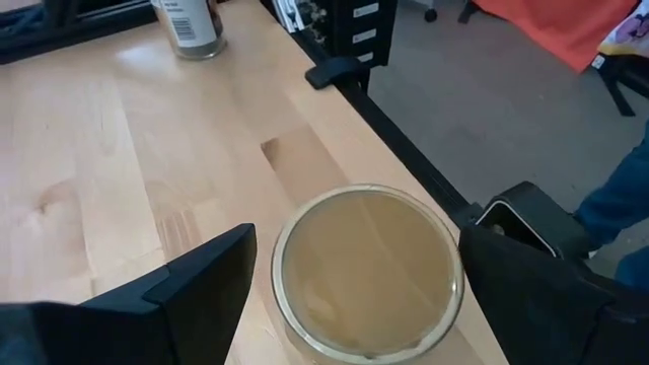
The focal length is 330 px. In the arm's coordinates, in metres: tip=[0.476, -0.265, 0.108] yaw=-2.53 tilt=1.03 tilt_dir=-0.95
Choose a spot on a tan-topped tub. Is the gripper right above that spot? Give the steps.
Tan-topped tub: at (366, 269)
Going straight down, the gripper lands at: (357, 242)
Offset right in the image ≈ 0.002 m
Offset up in the image ≈ -0.011 m
Image right, in the arm's axes = (cos(yaw), sin(yaw)) = (cos(-2.53), sin(-2.53)) = (-0.819, -0.574)
Image up, in the arm's axes = (-sin(yaw), cos(yaw)) = (0.574, -0.819)
Move = offset right × image right + offset up × image up = 0.002 × (-0.819, -0.574) + (-0.011) × (0.574, -0.819) = (-0.008, 0.008) m
Goal = tip + move = (0.476, -0.265) + (-0.008, 0.008) = (0.468, -0.257) m
Distance to move = √((-0.008)² + 0.008²) = 0.011 m
Lined up (within 0.02 m)? 0.011 < 0.02, so yes
